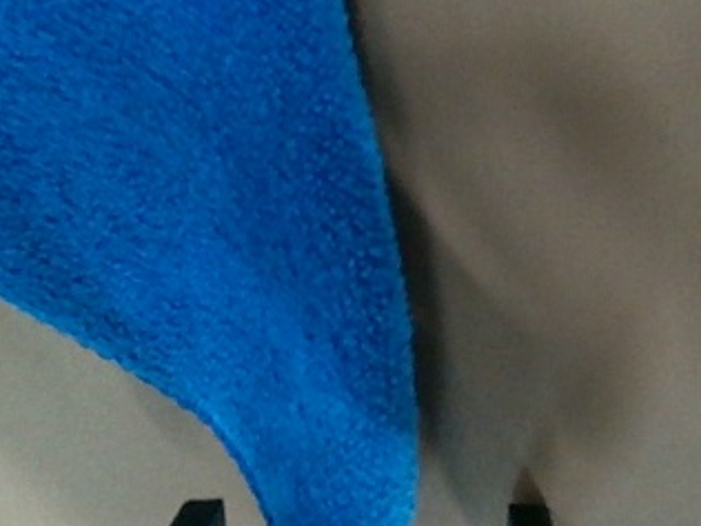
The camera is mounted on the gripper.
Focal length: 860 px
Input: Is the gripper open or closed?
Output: It is open.
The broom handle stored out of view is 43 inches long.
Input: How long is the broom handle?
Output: The broom handle is 43 inches long.
Input: Looking at this photo, what's the depth of the towel seen at <89, 76>, in cm? Digits only.
Output: 13.1
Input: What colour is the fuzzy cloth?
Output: The fuzzy cloth is bright blue.
Input: What distance is there between the spot at <478, 92> and the towel seen at <89, 76>, in cm? Digits only.
Output: 5.8
Input: closer one? the spot at <78, 473> / the spot at <478, 92>
Output: spot at <478, 92>
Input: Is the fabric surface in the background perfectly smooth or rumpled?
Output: The background surface looks rumpled, with soft folds and shadows.
